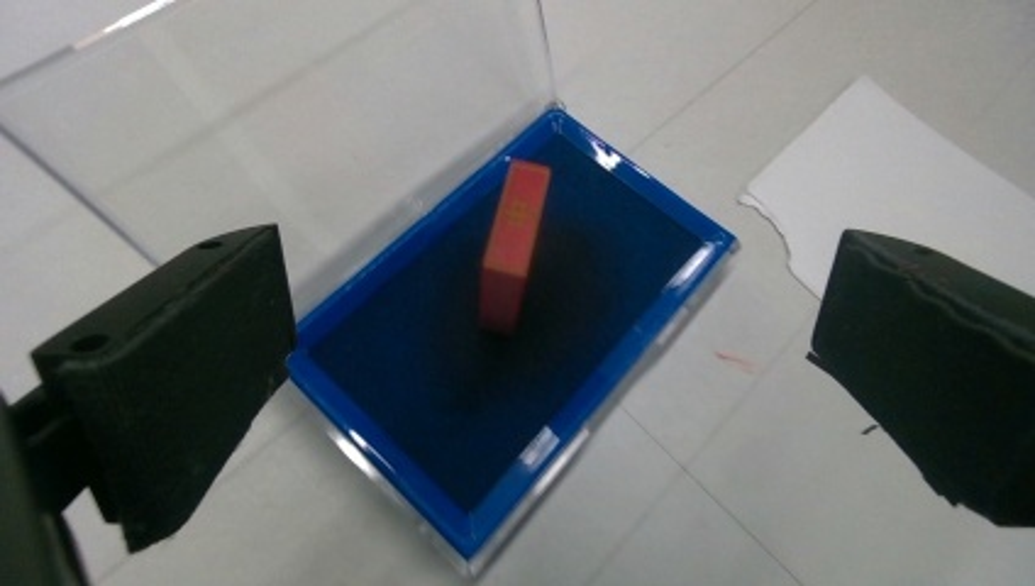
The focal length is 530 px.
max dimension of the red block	2 inches
